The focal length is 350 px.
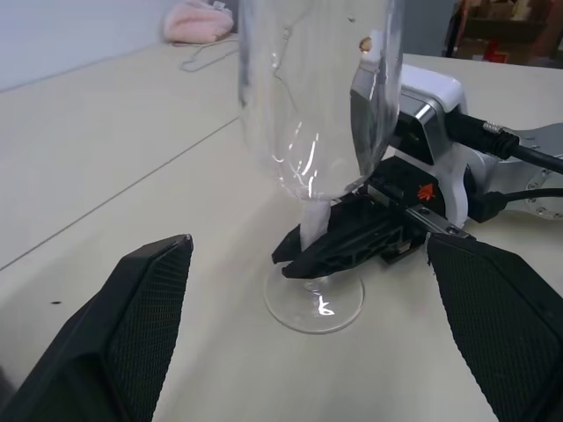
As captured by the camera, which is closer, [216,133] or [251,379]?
[251,379]

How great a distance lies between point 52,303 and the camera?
230mm

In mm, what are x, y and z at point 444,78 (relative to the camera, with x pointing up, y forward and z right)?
(73, 179, 87)

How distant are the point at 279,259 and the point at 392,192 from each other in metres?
0.082

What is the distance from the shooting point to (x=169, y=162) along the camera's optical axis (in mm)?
369

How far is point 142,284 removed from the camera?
0.068 meters

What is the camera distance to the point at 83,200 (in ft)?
1.036

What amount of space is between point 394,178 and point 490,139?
54 mm

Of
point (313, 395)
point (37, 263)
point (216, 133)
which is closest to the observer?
point (313, 395)

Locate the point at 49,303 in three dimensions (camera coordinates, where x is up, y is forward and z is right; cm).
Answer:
(-5.9, 23.0, -15.5)

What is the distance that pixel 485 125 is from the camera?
0.172m

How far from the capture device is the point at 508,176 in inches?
9.42

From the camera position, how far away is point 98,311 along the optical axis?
0.205 feet

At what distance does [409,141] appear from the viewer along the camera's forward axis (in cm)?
19.0

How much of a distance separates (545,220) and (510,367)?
27.3 centimetres

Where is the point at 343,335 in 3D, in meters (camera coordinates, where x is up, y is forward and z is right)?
(-0.071, 0.205, 0.038)

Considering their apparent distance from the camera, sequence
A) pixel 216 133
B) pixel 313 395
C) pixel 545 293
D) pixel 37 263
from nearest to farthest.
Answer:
pixel 545 293 → pixel 313 395 → pixel 37 263 → pixel 216 133

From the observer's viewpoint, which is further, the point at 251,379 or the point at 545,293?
the point at 251,379

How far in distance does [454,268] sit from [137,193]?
0.987 ft

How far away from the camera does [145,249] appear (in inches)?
3.31

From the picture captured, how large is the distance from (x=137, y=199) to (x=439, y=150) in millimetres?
258

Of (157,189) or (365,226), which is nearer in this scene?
(365,226)

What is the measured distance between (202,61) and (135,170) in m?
0.401
